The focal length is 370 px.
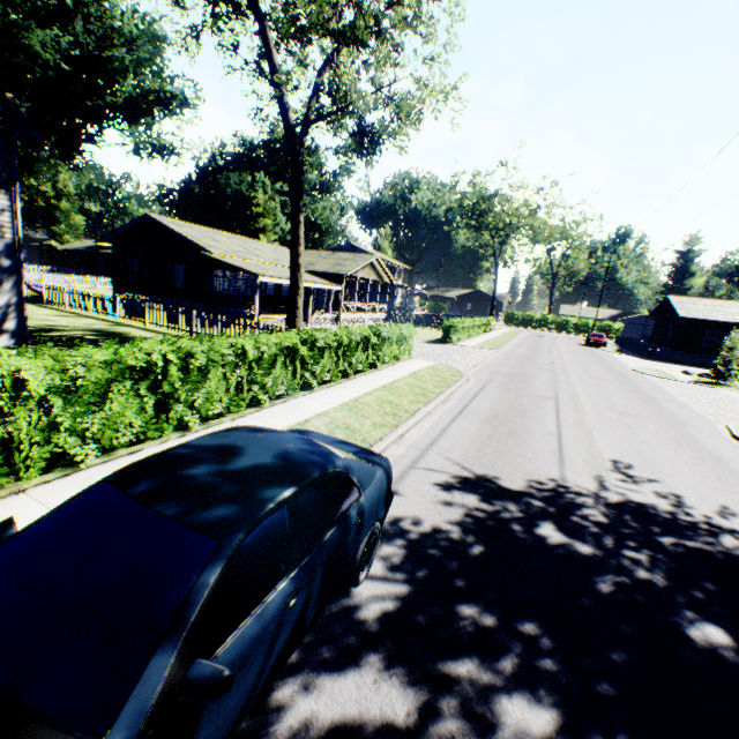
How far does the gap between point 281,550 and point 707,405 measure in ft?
68.4

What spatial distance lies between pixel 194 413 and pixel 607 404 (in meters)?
14.7

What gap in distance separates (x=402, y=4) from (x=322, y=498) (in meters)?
22.8

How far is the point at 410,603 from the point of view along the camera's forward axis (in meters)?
3.97

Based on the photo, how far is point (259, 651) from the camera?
7.89 ft

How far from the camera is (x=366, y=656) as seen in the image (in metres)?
3.34

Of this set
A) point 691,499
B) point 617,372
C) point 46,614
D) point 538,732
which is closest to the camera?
point 46,614

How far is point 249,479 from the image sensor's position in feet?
9.74

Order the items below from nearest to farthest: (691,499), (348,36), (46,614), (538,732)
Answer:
1. (46,614)
2. (538,732)
3. (691,499)
4. (348,36)

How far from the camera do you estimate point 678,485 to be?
306 inches

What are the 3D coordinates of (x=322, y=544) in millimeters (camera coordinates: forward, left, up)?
(3150, 399, -1492)

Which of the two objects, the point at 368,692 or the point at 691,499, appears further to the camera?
the point at 691,499

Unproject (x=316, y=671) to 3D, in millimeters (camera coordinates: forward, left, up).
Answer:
(3156, 449, -2579)

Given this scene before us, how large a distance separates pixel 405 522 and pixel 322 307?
32.7 m

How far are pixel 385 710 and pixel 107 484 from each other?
9.17ft

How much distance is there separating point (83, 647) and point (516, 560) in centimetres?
461

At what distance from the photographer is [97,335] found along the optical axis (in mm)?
16062

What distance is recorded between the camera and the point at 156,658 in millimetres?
1896

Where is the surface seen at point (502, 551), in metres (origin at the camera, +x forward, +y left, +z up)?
(4.99, -1.80, -2.46)

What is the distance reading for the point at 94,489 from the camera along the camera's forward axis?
2.81 metres

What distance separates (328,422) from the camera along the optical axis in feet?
28.7

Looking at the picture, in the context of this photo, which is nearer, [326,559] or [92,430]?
[326,559]

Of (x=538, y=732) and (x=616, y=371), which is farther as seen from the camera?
(x=616, y=371)
